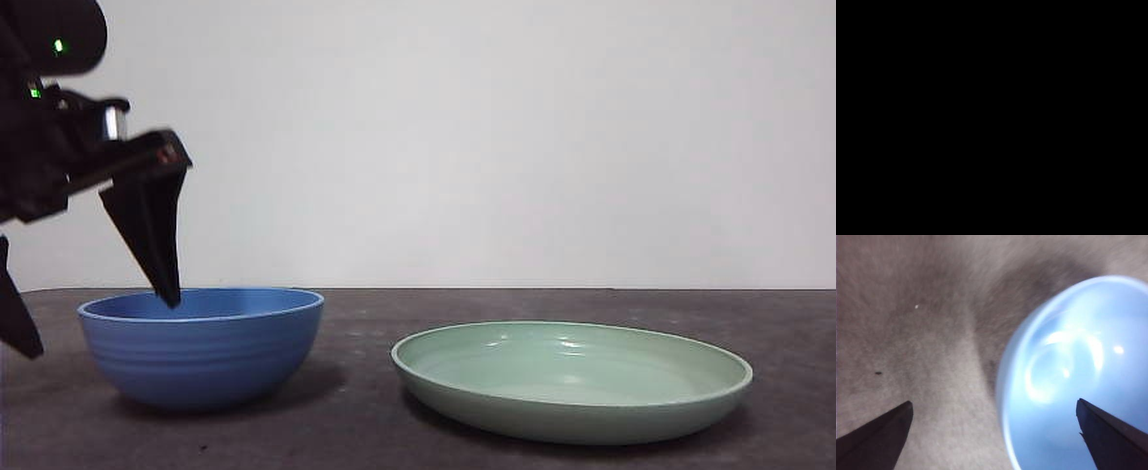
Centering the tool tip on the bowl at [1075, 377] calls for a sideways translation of 6.1 cm right.
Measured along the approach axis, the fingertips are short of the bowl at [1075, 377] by 4.9 cm.
